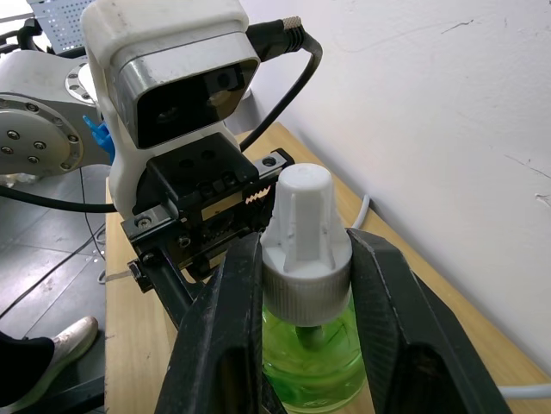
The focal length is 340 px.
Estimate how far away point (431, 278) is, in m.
0.312
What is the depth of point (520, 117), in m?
0.200
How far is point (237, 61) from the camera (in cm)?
9.7
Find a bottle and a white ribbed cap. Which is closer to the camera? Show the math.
Bottle: at (312, 364), depth ≈ 10.6 cm
White ribbed cap: at (306, 246), depth ≈ 8.5 cm
Depths: 8.5 < 10.6
Closer to the camera: white ribbed cap
